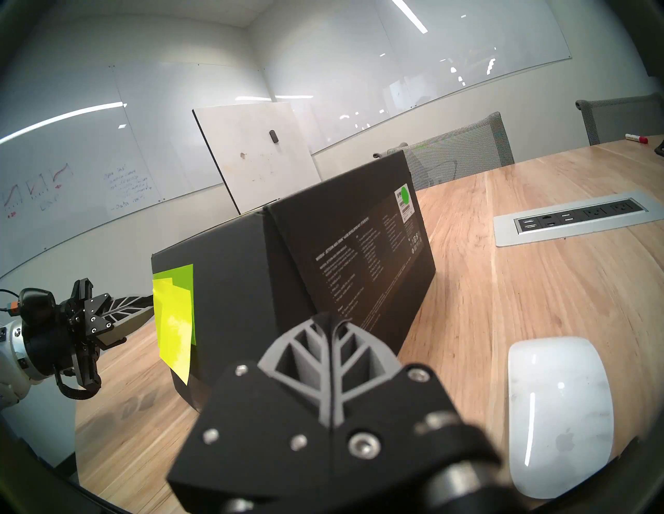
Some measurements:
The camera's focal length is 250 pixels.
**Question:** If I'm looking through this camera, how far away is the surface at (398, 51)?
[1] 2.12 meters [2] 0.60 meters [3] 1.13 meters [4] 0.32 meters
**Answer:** [1] 2.12 meters

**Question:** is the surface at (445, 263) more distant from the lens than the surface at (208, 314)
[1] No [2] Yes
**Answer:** [2] Yes

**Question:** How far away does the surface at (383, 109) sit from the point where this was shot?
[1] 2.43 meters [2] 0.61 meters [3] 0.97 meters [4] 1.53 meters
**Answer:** [1] 2.43 meters

